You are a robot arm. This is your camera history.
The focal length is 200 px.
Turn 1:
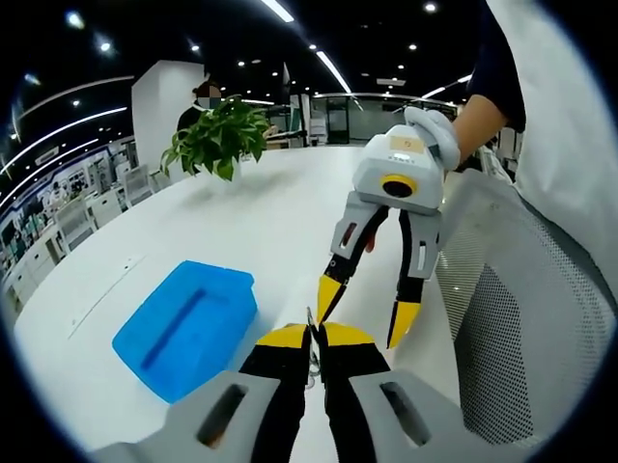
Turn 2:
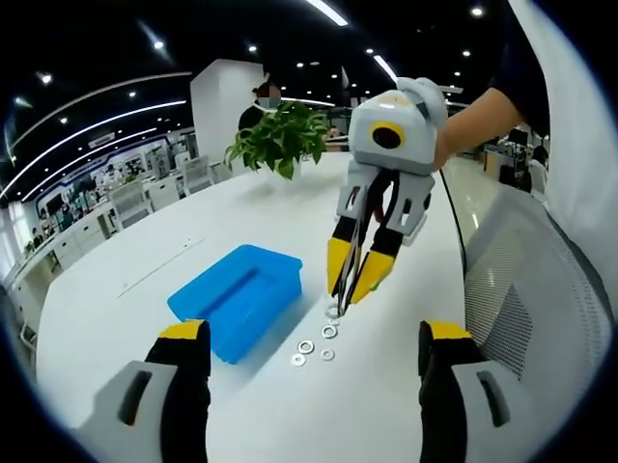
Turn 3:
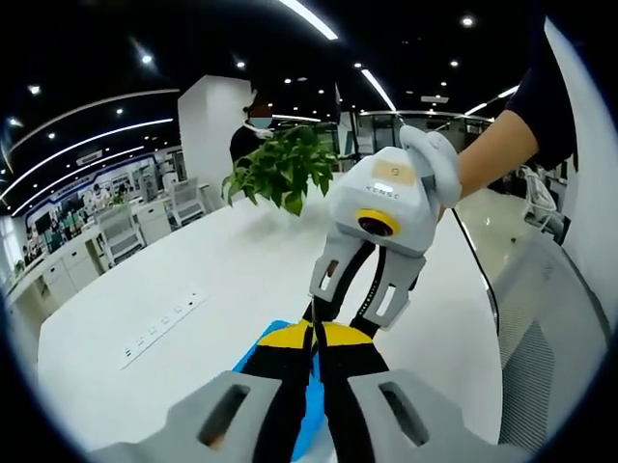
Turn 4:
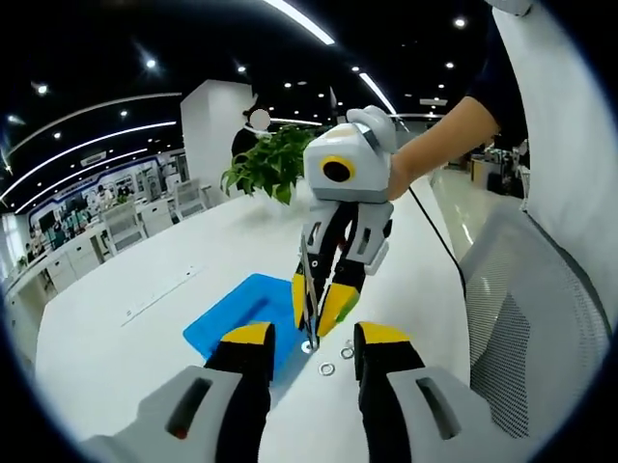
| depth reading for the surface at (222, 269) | 46cm |
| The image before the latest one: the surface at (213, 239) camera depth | 69cm |
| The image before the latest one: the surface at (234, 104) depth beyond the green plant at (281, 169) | 223cm |
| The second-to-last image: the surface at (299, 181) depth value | 61cm |
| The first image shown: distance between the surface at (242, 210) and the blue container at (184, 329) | 37cm |
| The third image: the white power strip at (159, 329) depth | 30cm |
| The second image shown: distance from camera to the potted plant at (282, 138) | 57cm |
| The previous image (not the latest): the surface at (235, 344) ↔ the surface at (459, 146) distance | 632cm |
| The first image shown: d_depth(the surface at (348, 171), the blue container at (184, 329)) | 63cm |
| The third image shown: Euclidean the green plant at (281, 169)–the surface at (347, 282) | 46cm |
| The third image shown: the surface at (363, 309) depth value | 15cm |
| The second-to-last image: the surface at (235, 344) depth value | 28cm |
